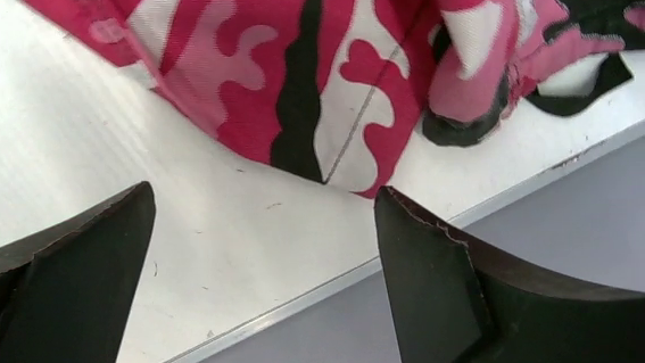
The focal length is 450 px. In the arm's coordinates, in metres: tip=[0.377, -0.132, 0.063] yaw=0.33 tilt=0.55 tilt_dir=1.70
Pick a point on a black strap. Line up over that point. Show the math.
Black strap: pixel (613, 72)
Where the gripper would land: (254, 144)
Gap right in the image ≈ 0.164 m
Gap up in the image ≈ 0.029 m
Image right, in the arm's axes = (cos(yaw), sin(yaw)) = (cos(0.33), sin(0.33)) = (0.946, 0.324)
Image up, in the arm's axes = (-sin(yaw), cos(yaw)) = (-0.324, 0.946)
Move = gap right × image right + gap up × image up = 0.164 × (0.946, 0.324) + 0.029 × (-0.324, 0.946) = (0.146, 0.081) m
New position = tip + move = (0.377, -0.132) + (0.146, 0.081) = (0.523, -0.051) m
Distance to move = √(0.146² + 0.081²) = 0.167 m
Lined up to begin with (within 0.02 m)? 0.167 ≥ 0.02, so no
